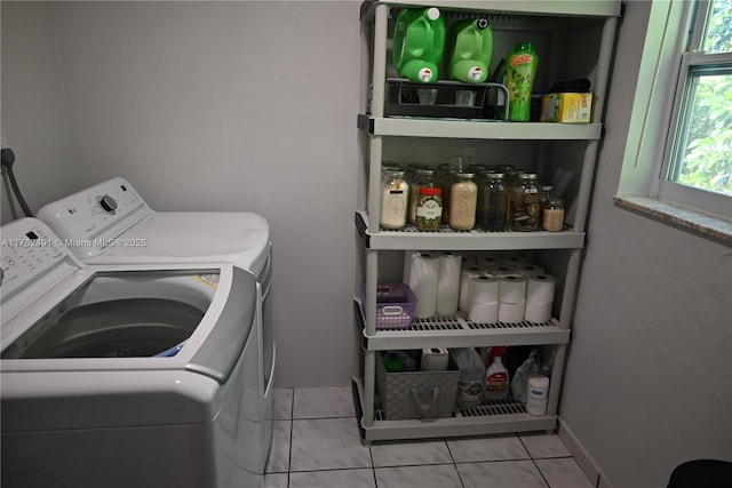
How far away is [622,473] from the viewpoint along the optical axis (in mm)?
1723

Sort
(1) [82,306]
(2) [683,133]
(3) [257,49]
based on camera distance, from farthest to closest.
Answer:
(3) [257,49]
(2) [683,133]
(1) [82,306]

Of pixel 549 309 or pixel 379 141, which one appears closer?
pixel 379 141

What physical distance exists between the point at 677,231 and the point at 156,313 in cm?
154

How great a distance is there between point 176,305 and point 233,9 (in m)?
1.22

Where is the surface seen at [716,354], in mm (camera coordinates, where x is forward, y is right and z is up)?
(1337, 958, -303)

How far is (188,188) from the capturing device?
6.76 ft

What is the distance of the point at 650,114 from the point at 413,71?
815 millimetres

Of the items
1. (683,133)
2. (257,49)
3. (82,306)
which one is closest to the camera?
(82,306)

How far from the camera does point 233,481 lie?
1117 millimetres

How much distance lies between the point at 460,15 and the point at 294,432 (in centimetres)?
184

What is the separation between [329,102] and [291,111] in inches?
6.5

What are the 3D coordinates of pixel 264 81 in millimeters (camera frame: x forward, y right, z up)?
(1985, -411, 659)

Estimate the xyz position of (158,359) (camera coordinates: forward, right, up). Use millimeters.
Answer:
(940, -399, -222)

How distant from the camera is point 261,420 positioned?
1.60m

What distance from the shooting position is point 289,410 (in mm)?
2234

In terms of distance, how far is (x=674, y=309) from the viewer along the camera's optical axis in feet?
4.87

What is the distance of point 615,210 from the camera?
5.75 ft

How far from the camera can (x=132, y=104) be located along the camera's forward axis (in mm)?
1954

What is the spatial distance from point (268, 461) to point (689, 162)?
1.86 meters

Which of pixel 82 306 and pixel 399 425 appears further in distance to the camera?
pixel 399 425

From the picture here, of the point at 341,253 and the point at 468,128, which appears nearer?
the point at 468,128

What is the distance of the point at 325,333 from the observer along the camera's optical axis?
91.5 inches
